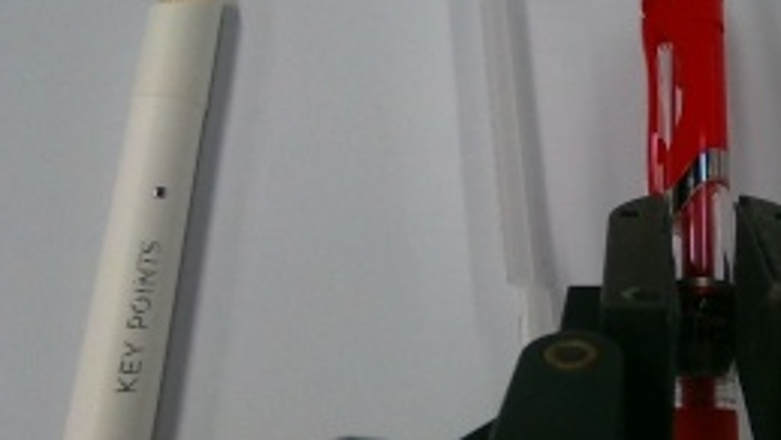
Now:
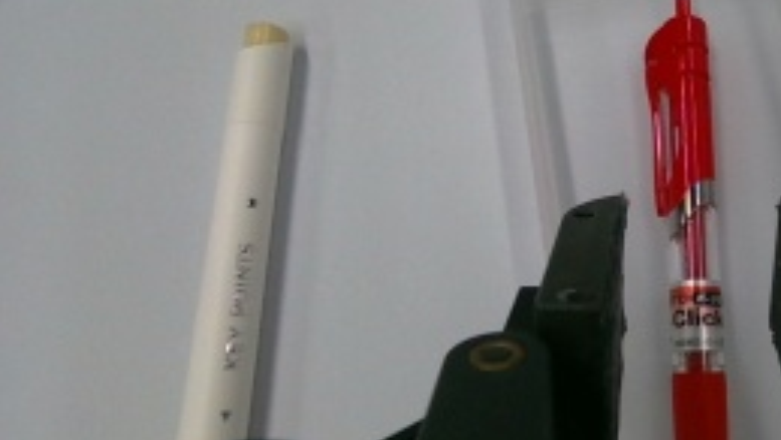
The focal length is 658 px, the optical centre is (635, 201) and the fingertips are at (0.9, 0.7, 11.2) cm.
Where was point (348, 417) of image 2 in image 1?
out of view
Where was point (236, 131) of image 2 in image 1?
[145, 105]
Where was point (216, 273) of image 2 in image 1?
[112, 277]
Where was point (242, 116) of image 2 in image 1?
[153, 87]
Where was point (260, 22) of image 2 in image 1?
out of view
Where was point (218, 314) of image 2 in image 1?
[112, 328]
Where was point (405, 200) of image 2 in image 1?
[347, 192]
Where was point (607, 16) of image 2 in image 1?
out of view
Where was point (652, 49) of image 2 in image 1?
out of view
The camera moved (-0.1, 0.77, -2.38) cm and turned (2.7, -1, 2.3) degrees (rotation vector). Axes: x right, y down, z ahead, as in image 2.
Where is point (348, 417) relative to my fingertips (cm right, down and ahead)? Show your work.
Match in image 1: out of view, so can't triangulate
Estimated depth ≈ 14.9 cm
Right of the camera = (x - centre x) * depth / focal length = (348 - 635) * 14.9 / 658 = -6.5 cm
Down from the camera = (y - centre y) * depth / focal length = (417 - 201) * 14.9 / 658 = 4.9 cm
Offset = (right, down, depth) - fingertips = (-6.5, 4.9, 14.9) - (0.9, 0.7, 11.2) = (-7.4, 4.2, 3.7) cm
Would closing now pinch that exact spot? no
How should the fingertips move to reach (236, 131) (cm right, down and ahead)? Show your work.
Match in image 1: (145, 105)
Lens distortion: small
Without the rotation = (145, 105) rotated by (-2.7, 1, -2.3) degrees = (162, 157)
Disparity in x = 162 - 236 = -74 px
Pixels from centre = 162 - 635 = -473 px
Depth = (focal length * move right - pixels from centre * move ahead) / disparity = (658 * (-0.1) - (-473) * (-2.38)) / (-74) = (-65.8 - 1125.74) / (-74) = -1191.54 / (-74) = 16.1 cm
Right of the camera = (x - centre x) * depth / focal length = (236 - 635) * 16.1 / 658 = -9.8 cm
Down from the camera = (y - centre y) * depth / focal length = (131 - 201) * 16.1 / 658 = -1.7 cm
Offset = (right, down, depth) - fingertips = (-9.8, -1.7, 16.1) - (0.9, 0.7, 11.2) = (-10.7, -2.4, 4.9) cm
Would closing now pinch that exact spot? no
